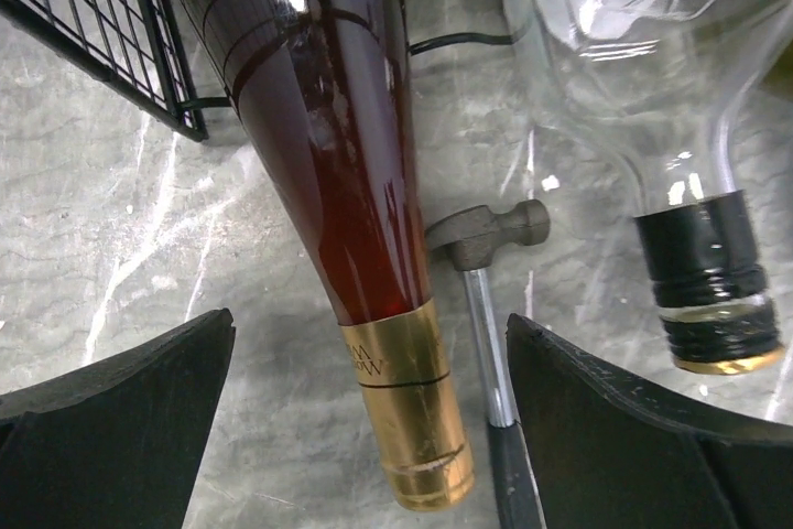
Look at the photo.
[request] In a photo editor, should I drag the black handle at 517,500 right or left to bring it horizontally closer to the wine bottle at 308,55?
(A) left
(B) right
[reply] (A) left
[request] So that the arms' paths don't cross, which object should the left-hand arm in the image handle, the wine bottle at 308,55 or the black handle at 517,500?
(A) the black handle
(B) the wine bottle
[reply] (B) the wine bottle
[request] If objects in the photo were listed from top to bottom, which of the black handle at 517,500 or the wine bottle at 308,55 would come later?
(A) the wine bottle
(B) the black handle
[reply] (B) the black handle
